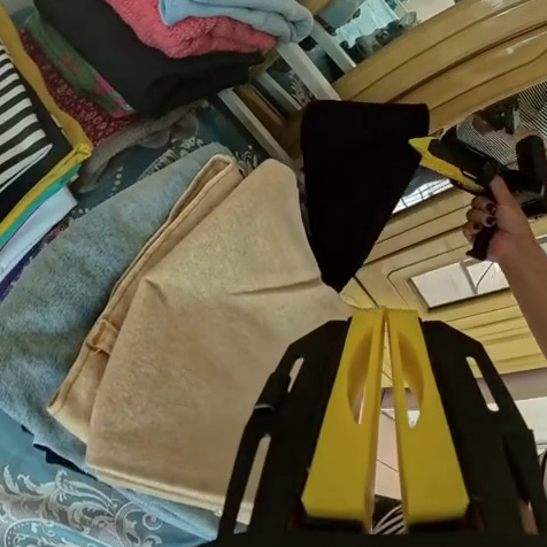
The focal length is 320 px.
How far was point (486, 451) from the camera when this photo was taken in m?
0.054

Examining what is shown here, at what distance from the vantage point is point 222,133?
3.439ft

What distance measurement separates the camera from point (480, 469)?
51 mm

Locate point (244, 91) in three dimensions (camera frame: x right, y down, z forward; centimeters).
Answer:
(-13.4, -60.6, 103.2)

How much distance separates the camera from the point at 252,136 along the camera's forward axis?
1.093 m

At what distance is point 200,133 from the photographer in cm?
99.8

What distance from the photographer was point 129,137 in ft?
2.618

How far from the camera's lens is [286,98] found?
1064 mm

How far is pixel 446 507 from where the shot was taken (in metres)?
0.047

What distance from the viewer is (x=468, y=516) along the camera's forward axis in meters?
0.045
